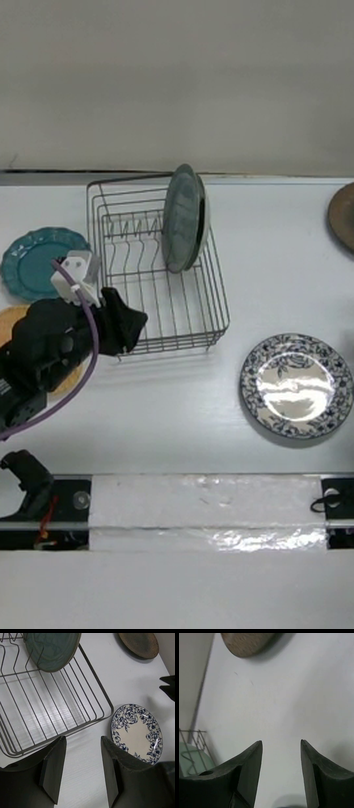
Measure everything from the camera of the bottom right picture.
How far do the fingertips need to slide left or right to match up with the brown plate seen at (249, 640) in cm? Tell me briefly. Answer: 5.8 centimetres left.
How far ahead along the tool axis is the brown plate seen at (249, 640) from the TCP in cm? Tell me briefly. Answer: Estimated 19.5 centimetres.
